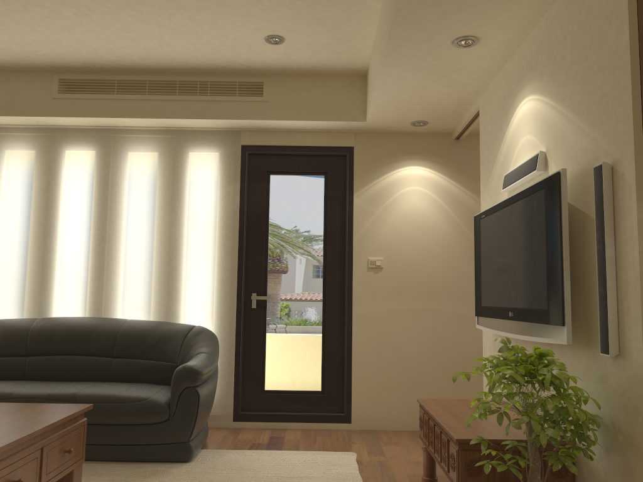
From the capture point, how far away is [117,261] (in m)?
4.87

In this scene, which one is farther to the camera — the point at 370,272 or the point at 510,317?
the point at 370,272

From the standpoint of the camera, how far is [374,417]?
4.75 metres

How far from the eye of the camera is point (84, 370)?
4.32 meters

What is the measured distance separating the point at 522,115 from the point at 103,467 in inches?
134

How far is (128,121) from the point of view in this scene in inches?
189

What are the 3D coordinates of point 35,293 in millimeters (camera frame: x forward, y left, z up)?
(4837, 2485, -455)

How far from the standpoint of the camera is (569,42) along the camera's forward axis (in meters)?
2.61

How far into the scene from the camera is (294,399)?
4788 mm

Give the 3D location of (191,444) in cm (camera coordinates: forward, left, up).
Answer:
(374, 87, -137)

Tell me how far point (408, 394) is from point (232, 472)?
1817 mm

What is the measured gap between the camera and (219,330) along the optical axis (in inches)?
189

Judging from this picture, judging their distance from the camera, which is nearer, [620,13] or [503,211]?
[620,13]

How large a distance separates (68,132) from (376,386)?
139 inches

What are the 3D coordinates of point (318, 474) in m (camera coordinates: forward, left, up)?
(3.51, 0.02, -1.47)

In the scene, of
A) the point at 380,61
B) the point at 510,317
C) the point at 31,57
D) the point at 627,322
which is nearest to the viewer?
the point at 627,322

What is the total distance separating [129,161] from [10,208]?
3.65 feet

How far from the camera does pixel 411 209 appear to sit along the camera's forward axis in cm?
494

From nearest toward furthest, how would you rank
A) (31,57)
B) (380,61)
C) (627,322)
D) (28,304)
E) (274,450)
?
(627,322) < (380,61) < (274,450) < (31,57) < (28,304)

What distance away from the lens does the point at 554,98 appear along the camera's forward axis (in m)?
2.78

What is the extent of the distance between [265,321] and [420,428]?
190cm

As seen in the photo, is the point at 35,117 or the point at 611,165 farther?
the point at 35,117

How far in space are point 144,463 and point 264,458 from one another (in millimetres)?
799
